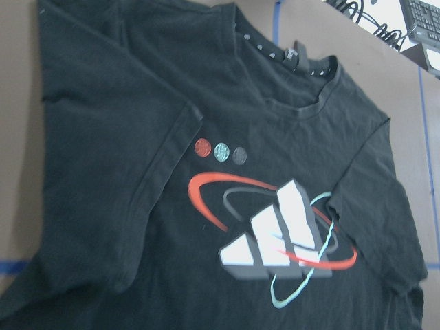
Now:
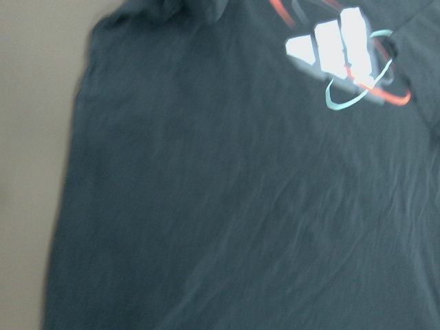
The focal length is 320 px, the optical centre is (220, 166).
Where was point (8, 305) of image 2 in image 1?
out of view
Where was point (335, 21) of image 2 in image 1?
[271, 207]
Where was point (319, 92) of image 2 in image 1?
[263, 295]
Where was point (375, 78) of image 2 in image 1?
[319, 251]
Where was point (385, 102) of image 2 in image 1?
[333, 271]
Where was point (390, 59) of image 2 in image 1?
[332, 223]
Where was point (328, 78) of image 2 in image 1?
[271, 274]
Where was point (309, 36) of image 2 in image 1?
[244, 236]
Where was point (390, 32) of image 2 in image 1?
[329, 194]
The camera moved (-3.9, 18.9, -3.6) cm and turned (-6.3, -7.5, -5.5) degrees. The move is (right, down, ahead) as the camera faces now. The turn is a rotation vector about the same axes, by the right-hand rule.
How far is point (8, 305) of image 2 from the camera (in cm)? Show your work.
Same point in image 1: out of view, so can't triangulate
Depth by eye ≈ 22.9 cm
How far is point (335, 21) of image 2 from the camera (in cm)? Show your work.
Same point in image 1: (271, 207)
Lens distortion: small
Corrected for the turn = (271, 207) rotated by (6.3, 7.5, 5.5) degrees = (312, 179)
Parallax in y = 179 − 21 = 158 px
Pixels from centre = 179 − 166 = 13 px
Depth = (focal length × move down − pixels from centre × move ahead) ÷ parallax = (320 × 18.9 − 13 × (-3.6)) ÷ 158 = (6048 − (-46.8)) ÷ 158 = 6094.8 ÷ 158 = 38.6 cm
